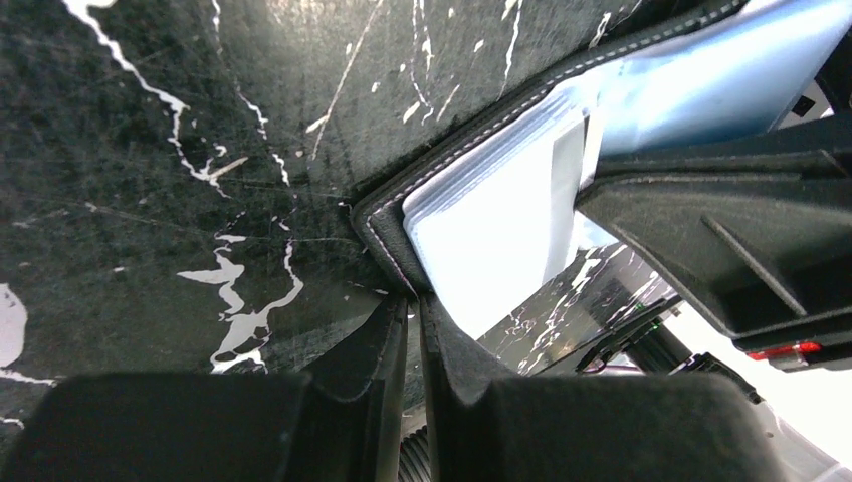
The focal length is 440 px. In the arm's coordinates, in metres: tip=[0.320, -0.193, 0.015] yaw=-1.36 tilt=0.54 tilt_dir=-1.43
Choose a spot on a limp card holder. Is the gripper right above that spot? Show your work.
Limp card holder: at (387, 215)
Going straight down, the gripper lands at: (411, 296)
Gap right in the image ≈ -0.008 m
Gap up in the image ≈ 0.048 m
Image right, in the arm's axes = (cos(yaw), sin(yaw)) = (cos(-1.36), sin(-1.36)) = (0.209, -0.978)
Image up, in the arm's axes = (-sin(yaw), cos(yaw)) = (0.978, 0.209)
Move = gap right × image right + gap up × image up = -0.008 × (0.209, -0.978) + 0.048 × (0.978, 0.209) = (0.045, 0.018) m
New position = tip + move = (0.320, -0.193) + (0.045, 0.018) = (0.365, -0.175) m
Distance to move = √(0.045² + 0.018²) = 0.048 m
Lined up (within 0.02 m)? 0.048 ≥ 0.02, so no
